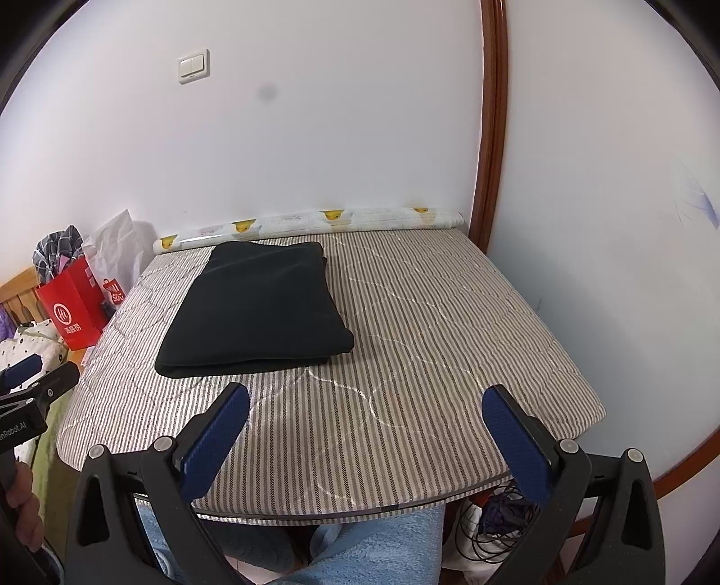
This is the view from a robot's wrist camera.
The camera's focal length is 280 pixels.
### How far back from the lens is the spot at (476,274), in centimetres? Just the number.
57.1

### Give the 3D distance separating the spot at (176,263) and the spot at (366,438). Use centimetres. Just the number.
64.4

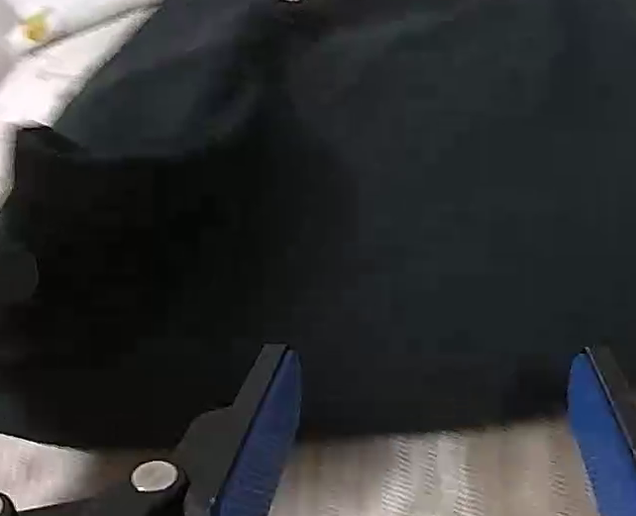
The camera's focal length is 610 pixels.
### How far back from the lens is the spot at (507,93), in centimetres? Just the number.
25.3

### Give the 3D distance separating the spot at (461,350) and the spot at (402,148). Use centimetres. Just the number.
10.0

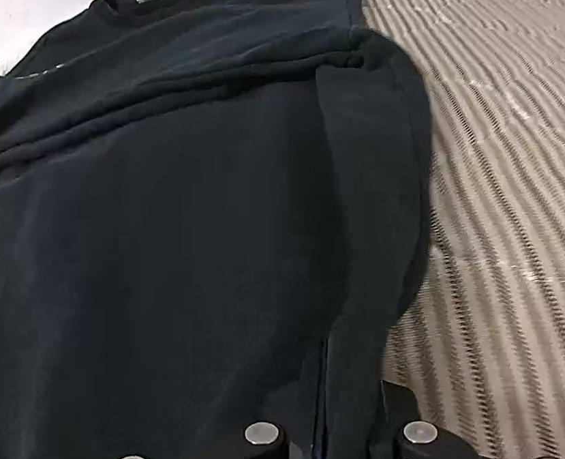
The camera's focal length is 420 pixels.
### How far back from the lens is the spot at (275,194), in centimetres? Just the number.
18.3

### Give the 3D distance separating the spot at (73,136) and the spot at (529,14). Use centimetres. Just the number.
38.6

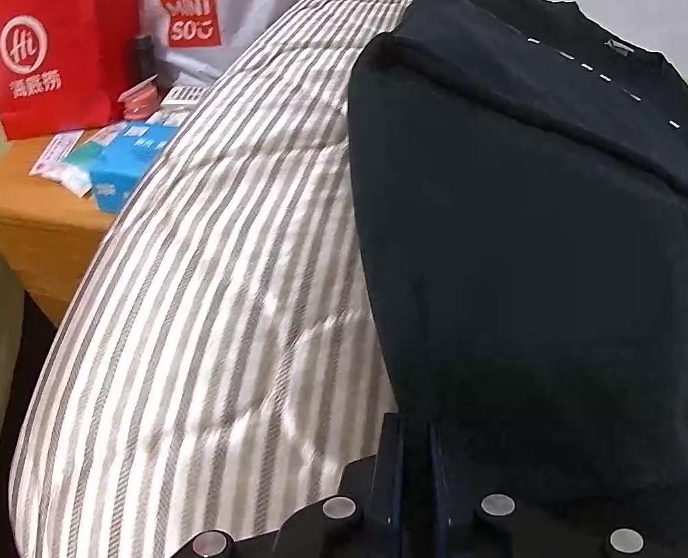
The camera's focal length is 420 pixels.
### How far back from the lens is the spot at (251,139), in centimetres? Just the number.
21.6

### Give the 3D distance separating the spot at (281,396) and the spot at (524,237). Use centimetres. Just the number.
12.9

